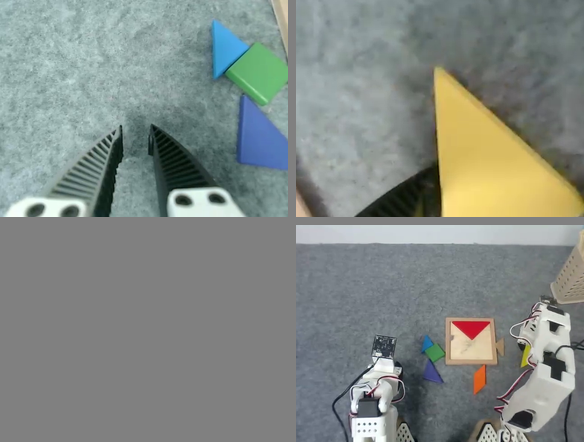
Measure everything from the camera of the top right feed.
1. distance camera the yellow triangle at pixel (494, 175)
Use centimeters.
10.2 centimeters
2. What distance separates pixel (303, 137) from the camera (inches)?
4.4 inches
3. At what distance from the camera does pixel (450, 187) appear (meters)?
0.105 meters
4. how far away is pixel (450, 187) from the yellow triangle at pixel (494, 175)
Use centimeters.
1.5 centimeters
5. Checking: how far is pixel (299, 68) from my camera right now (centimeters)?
10.0 centimeters
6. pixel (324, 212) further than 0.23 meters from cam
nope
